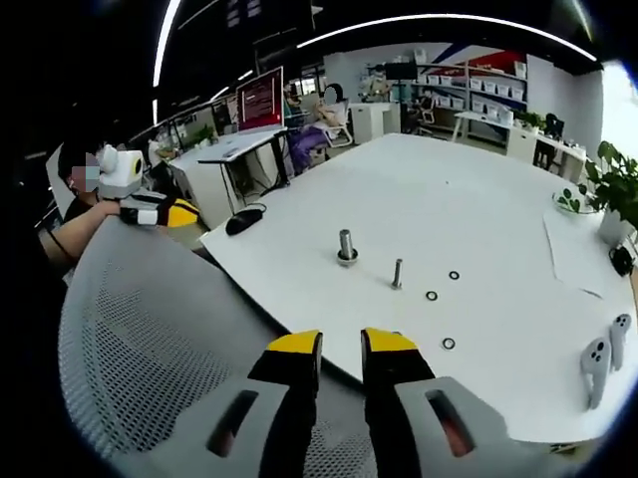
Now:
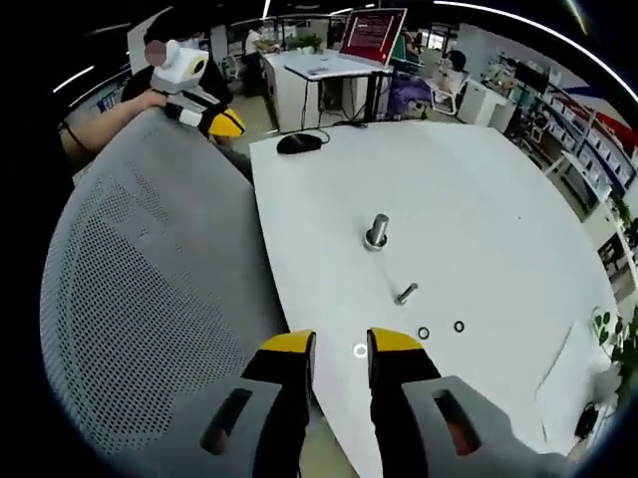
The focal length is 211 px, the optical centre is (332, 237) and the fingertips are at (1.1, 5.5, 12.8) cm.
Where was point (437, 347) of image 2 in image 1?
[448, 304]
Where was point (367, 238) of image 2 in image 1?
[340, 257]
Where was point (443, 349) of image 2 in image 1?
[454, 302]
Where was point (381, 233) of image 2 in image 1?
[349, 247]
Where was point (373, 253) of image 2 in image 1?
[351, 266]
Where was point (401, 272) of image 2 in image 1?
[383, 266]
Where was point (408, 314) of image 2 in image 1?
[409, 290]
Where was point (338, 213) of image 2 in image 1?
[306, 253]
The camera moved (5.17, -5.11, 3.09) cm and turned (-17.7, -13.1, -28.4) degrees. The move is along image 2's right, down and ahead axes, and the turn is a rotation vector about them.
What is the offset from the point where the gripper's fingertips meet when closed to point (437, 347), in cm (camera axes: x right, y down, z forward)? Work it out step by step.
Same point in image 1: (448, 304)
Lens distortion: too large to triangulate
Depth ~ 24.5 cm
Right of the camera ~ 15.0 cm
Down from the camera ~ 15.6 cm
Offset = (right, down, depth) - fingertips = (15.0, 15.6, 24.5) - (1.1, 5.5, 12.8) = (13.9, 10.1, 11.7) cm
Would the fingertips close on that exact spot? no
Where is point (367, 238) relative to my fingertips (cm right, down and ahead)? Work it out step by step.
Same point in image 1: (340, 257)
Lens distortion: small
Without the rotation = (340, 257) rotated by (17.7, 13.1, 28.4) degrees = (394, 207)
Parallax in y = 207 - 238 = -31 px
Pixels from centre = 207 - 237 = -30 px
Depth = (focal length * move down - pixels from centre * move ahead) / parallax = (211 * (-5.11) - (-30) * 3.09) / (-31) = (-1078.21 - (-92.7)) / (-31) = -985.51 / (-31) = 31.8 cm
Right of the camera = (x - centre x) * depth / focal length = (367 - 332) * 31.8 / 211 = 5.3 cm
Down from the camera = (y - centre y) * depth / focal length = (238 - 237) * 31.8 / 211 = 0.2 cm
Offset = (right, down, depth) - fingertips = (5.3, 0.2, 31.8) - (1.1, 5.5, 12.8) = (4.2, -5.3, 19.0) cm
Would the fingertips close on that exact spot? no
